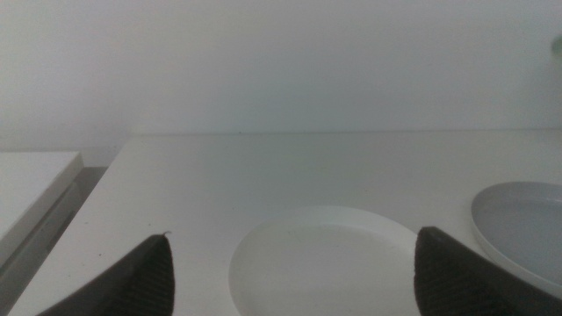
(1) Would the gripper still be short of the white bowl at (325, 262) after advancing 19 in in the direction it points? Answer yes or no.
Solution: No
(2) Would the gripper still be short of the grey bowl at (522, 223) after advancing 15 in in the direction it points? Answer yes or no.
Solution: No
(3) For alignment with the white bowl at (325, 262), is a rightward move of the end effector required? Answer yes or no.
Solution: Yes
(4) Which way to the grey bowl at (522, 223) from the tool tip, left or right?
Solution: Right
